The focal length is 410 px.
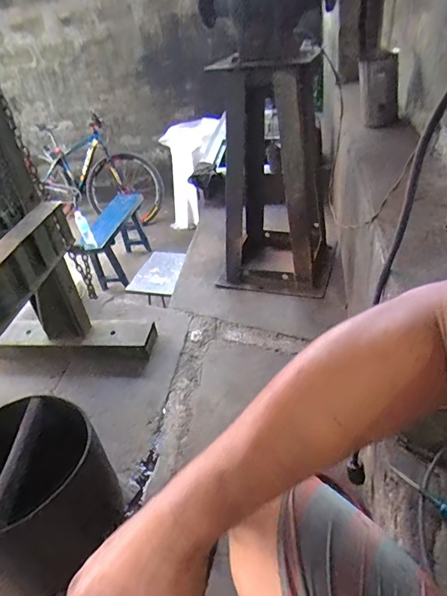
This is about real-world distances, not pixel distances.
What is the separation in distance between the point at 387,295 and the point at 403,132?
2.279 ft

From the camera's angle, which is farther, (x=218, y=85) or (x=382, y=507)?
(x=218, y=85)

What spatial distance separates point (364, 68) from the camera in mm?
1275

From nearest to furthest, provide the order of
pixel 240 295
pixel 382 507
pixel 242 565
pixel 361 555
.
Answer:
pixel 361 555
pixel 242 565
pixel 382 507
pixel 240 295

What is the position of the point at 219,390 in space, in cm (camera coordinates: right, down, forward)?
(-1.2, 27.4, 122.9)

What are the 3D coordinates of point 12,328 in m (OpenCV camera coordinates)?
(-0.742, 0.108, 1.456)

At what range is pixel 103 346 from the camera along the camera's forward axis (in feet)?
4.543

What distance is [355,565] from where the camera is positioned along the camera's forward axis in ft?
1.435

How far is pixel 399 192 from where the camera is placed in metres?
0.794

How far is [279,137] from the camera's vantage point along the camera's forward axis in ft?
4.597

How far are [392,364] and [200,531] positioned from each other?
0.167 m

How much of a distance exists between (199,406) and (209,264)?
701mm

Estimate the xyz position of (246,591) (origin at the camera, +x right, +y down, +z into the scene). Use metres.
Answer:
(0.027, 0.348, 0.492)

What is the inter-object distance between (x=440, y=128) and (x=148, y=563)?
3.516ft

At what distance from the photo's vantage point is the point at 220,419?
1143mm

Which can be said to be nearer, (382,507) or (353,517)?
(353,517)

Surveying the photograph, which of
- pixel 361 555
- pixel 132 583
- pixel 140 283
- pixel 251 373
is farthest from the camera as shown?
pixel 140 283

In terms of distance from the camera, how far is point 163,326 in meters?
1.476

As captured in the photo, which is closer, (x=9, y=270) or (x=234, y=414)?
(x=9, y=270)

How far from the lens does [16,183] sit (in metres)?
1.069

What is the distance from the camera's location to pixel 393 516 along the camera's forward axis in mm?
722

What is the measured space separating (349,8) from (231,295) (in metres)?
1.250

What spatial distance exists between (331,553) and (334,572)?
0.057 ft
